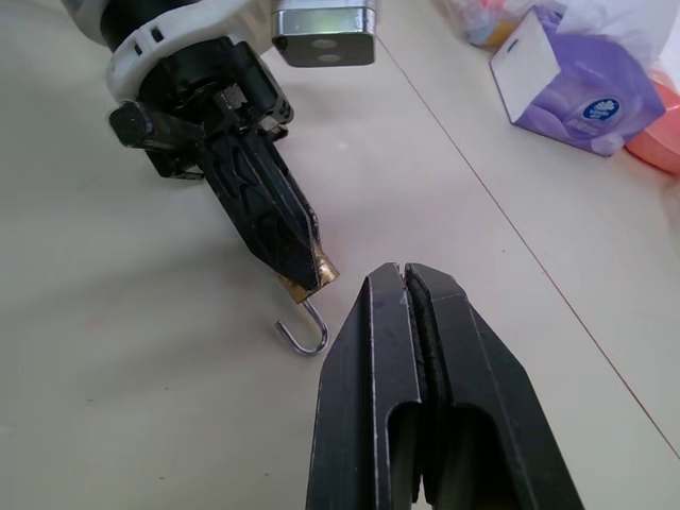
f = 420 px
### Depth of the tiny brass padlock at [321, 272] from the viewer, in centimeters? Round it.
The camera is 17 cm from the tiny brass padlock at [321, 272].

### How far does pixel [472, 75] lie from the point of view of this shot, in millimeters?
Its depth is about 408 mm.

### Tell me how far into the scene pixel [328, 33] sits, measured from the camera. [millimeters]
158 mm, roughly.

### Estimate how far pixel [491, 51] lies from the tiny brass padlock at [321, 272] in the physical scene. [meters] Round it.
0.38 m

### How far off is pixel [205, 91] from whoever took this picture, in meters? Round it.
Around 0.16 m.

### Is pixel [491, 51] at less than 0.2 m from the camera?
no

